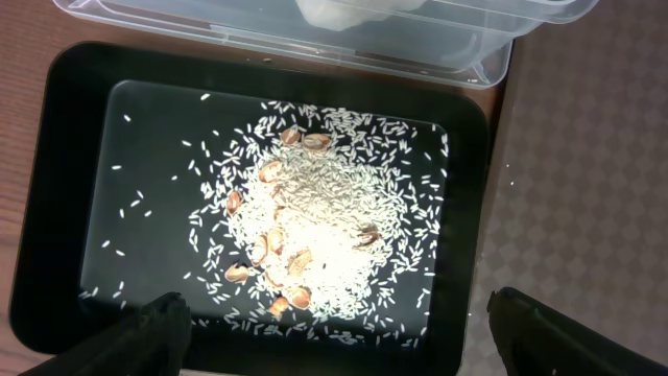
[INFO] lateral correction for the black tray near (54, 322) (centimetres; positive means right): -18.0
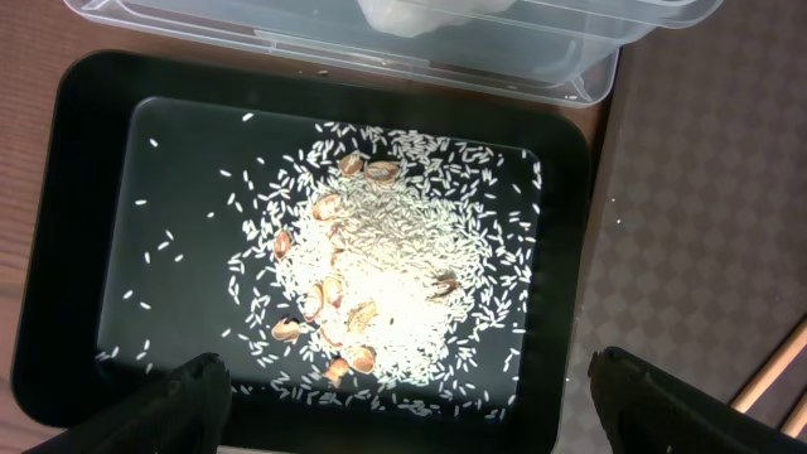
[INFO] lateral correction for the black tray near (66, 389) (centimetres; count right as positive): -18.0
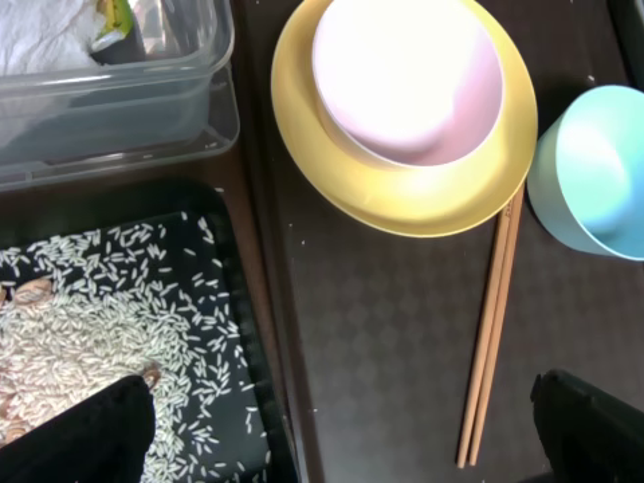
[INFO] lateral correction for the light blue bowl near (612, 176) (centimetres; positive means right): 21.0
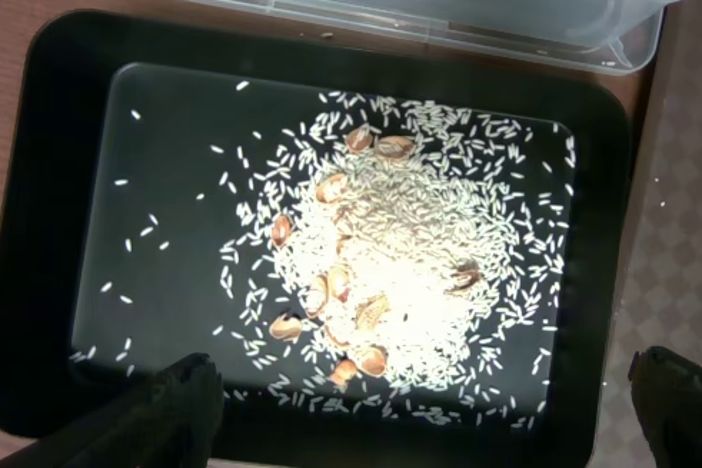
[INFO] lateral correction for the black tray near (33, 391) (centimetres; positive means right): -18.0
